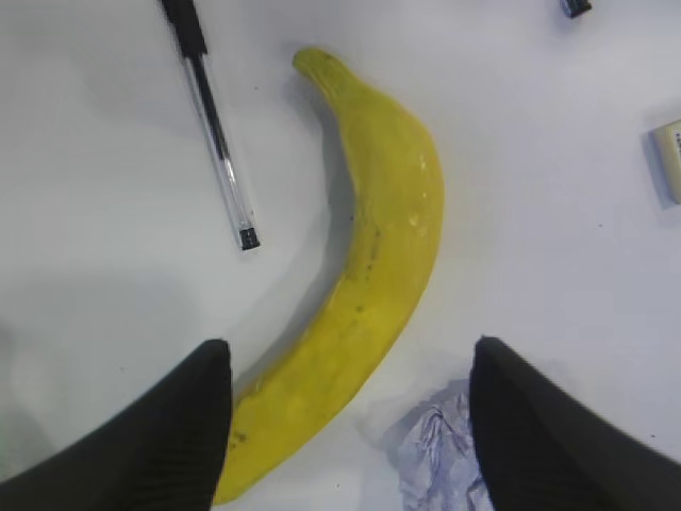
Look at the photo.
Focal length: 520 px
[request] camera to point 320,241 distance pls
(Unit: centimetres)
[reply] 22.6 cm
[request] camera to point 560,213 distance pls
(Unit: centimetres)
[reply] 21.7 cm
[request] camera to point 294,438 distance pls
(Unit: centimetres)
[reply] 19.8 cm
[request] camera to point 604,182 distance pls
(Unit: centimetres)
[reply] 21.4 cm
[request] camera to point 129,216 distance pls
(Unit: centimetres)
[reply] 23.0 cm
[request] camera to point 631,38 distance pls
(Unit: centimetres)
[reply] 20.7 cm
